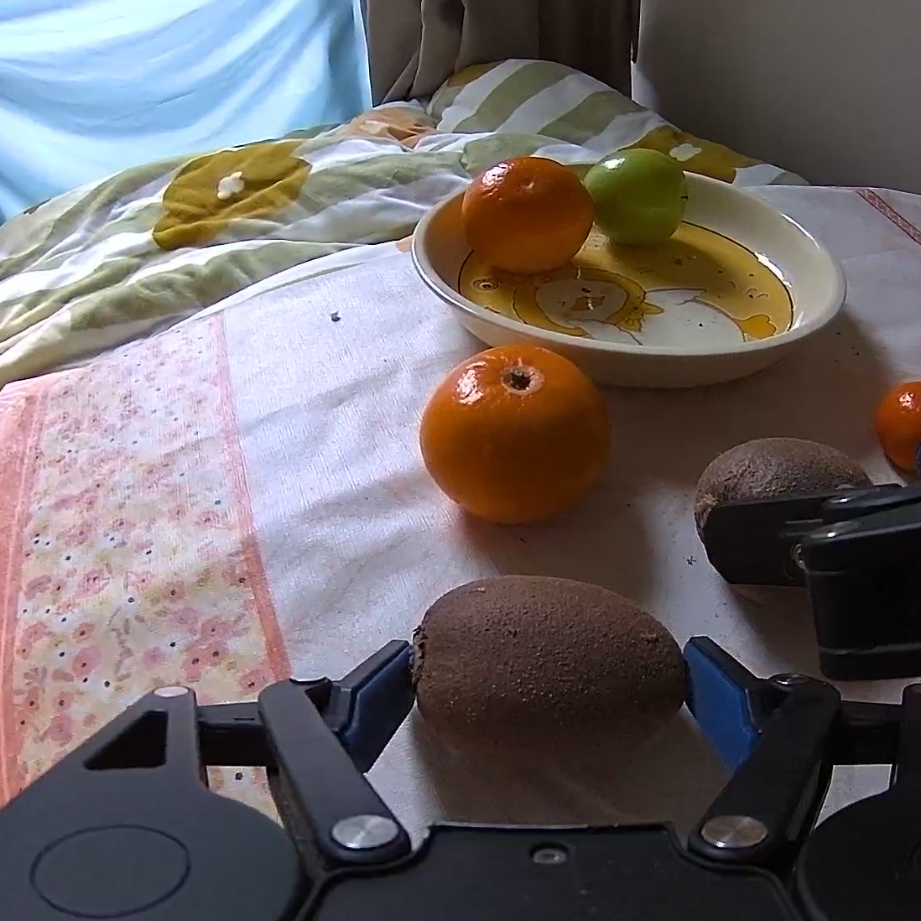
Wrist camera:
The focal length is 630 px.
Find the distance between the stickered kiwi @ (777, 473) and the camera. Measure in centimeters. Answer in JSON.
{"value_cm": 16.5}
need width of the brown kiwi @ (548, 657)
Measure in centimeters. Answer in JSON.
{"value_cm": 6.0}
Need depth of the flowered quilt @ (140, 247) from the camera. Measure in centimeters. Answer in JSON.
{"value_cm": 70.2}
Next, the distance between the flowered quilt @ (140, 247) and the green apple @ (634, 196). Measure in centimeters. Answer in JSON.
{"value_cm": 79.2}
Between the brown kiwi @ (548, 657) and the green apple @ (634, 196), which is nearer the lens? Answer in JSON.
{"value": "brown kiwi"}
